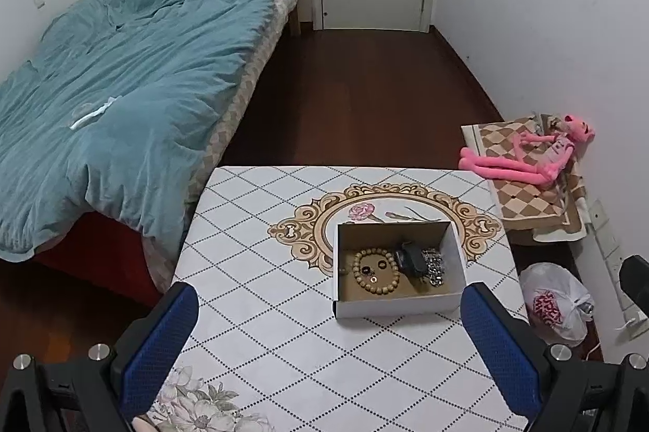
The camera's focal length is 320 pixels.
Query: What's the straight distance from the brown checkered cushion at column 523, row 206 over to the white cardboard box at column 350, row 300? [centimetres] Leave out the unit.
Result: 68.9
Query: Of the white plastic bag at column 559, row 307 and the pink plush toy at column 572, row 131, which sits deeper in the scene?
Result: pink plush toy
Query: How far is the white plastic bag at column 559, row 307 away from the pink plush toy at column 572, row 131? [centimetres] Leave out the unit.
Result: 53.0
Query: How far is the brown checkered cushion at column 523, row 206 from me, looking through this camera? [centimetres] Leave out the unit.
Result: 83.7
